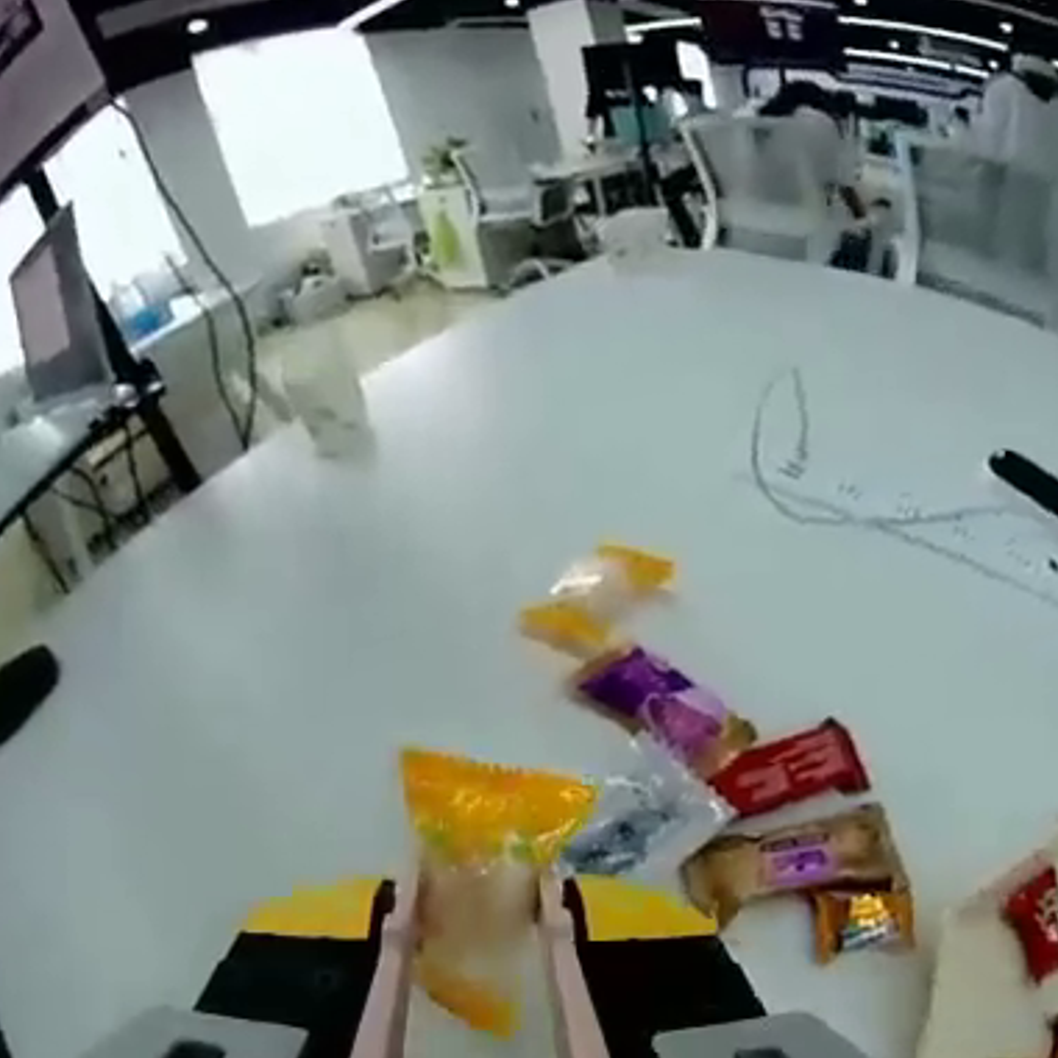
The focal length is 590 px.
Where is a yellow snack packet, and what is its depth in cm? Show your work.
Location: (597, 591)
Edges: (549, 643), (646, 551)
Span in the image = √((646 − 549)² + (643 − 551)²) = 134 px
Real span ≈ 7.0 cm
Depth = focal length × real span / span in the image = 590 × 7.0 / 134 = 30.8 cm
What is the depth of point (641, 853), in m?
0.20
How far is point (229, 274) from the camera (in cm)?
366.9
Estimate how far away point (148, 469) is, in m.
2.40
